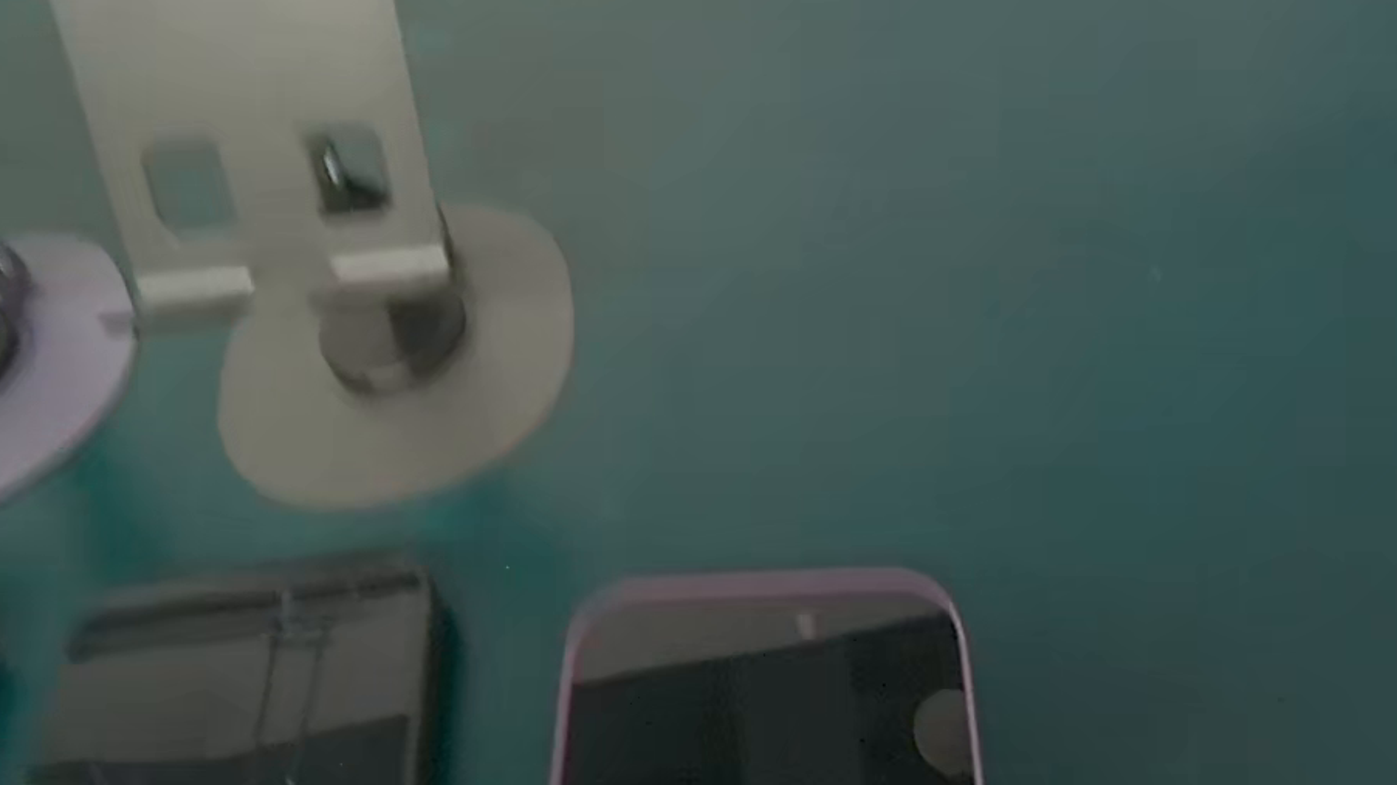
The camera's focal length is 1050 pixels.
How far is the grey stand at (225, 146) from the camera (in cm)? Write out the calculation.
True size: about 6.0 cm
Edge pixels: (110, 201), (407, 62)
Size in pixels = sqrt((407 - 110)^2 + (201 - 62)^2) = 328 px
Distance = focal length * true size / size in pixels = 1050 * 6.0 / 328 = 19.2 cm
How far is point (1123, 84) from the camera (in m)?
0.285
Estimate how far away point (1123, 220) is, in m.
0.256
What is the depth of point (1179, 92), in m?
0.282
